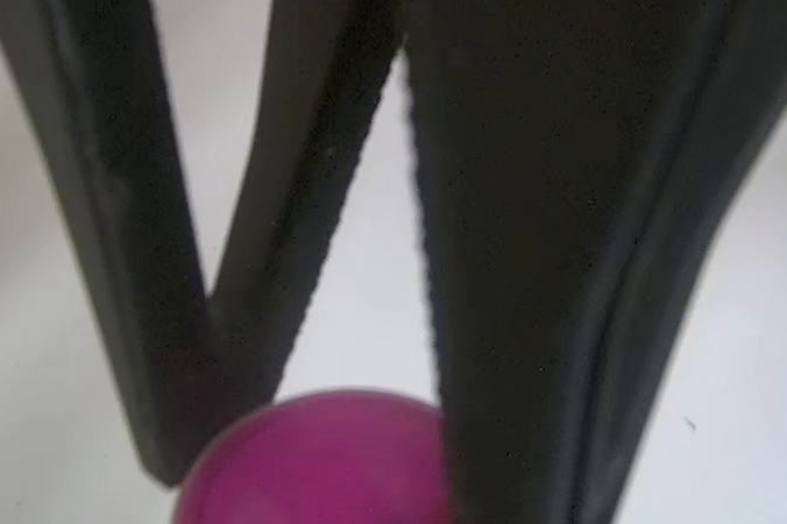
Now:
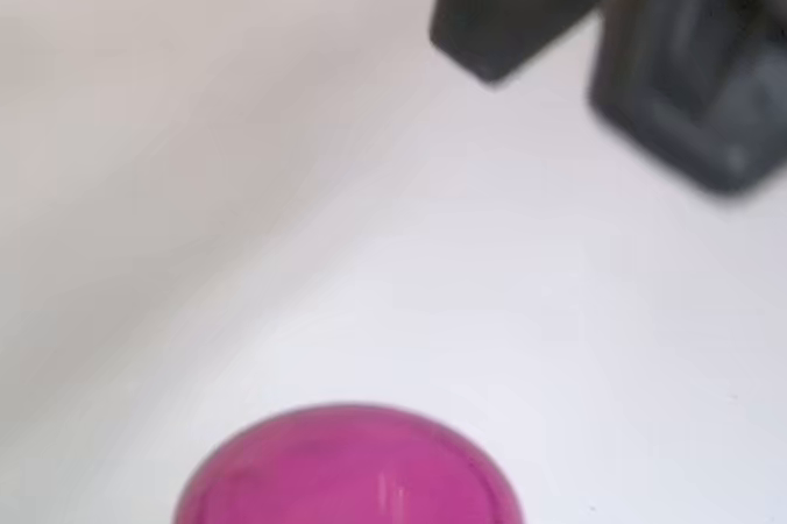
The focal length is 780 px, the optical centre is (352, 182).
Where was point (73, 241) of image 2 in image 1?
out of view
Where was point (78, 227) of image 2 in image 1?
out of view
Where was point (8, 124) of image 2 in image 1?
out of view
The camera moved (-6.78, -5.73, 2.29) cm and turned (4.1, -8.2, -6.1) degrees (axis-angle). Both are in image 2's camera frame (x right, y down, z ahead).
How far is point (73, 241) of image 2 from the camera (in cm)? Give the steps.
Match in image 1: out of view, so can't triangulate
Depth ≈ 36.0 cm
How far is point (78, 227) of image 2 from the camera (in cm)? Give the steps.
Match in image 1: out of view, so can't triangulate
Depth ≈ 36.7 cm
